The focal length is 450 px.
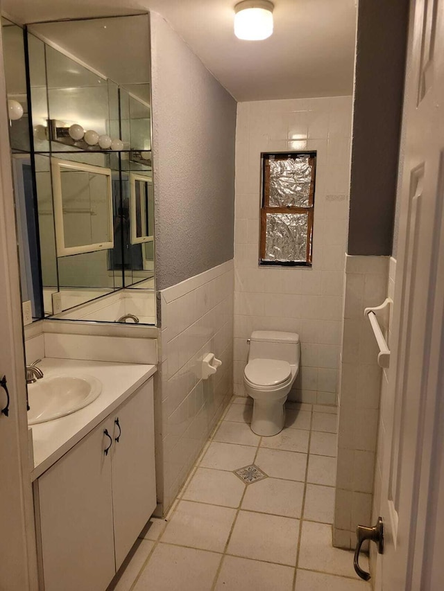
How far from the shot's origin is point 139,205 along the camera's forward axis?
2422 millimetres

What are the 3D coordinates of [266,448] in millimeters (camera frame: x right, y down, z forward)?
(293, 1019, 2998)

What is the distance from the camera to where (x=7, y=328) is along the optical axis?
1131 millimetres

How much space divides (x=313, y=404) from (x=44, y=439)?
262cm

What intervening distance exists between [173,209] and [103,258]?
0.53 metres

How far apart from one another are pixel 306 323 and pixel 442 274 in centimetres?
314

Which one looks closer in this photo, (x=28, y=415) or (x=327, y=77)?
(x=28, y=415)

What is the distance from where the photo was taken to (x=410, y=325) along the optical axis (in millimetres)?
693

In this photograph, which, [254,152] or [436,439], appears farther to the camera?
[254,152]

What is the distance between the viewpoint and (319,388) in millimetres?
3670

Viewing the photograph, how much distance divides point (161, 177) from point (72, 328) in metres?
0.88

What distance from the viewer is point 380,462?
1810 mm

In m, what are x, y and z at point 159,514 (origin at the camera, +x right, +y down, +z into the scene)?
(-0.32, 1.12, 2.31)

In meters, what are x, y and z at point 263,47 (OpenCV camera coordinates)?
(0.21, -1.29, 2.34)

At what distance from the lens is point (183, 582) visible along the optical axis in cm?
192

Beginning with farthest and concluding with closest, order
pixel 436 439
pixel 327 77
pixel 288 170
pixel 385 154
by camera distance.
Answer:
pixel 288 170 > pixel 327 77 > pixel 385 154 > pixel 436 439

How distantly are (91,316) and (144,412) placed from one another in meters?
0.62

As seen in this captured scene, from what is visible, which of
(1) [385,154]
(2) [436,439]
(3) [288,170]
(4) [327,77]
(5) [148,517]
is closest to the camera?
(2) [436,439]

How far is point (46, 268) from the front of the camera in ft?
7.50

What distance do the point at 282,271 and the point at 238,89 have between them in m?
1.36

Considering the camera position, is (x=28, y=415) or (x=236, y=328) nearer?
(x=28, y=415)

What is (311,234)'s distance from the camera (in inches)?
136

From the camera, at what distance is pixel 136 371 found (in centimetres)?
210
